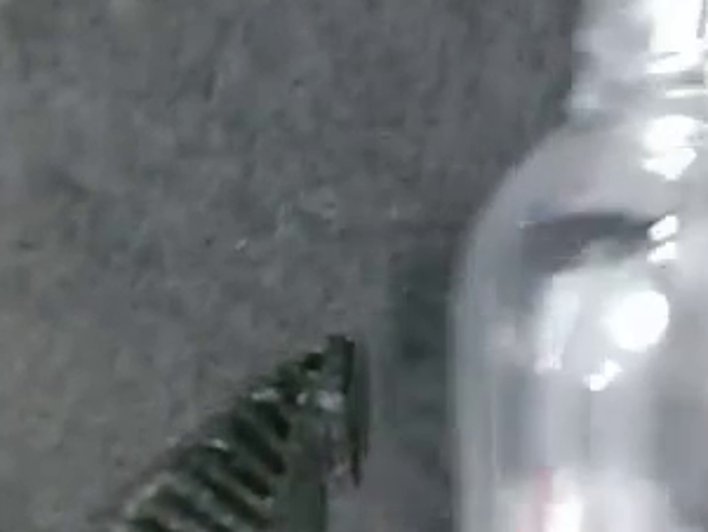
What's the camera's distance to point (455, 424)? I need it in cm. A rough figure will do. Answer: 13 centimeters
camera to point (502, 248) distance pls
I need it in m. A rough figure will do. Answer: 0.11 meters
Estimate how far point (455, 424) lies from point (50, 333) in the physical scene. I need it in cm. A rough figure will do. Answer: 5 centimeters
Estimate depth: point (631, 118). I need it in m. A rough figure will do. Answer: 0.10 meters
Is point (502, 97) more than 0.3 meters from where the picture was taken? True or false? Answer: False
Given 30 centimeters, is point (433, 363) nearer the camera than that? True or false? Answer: True
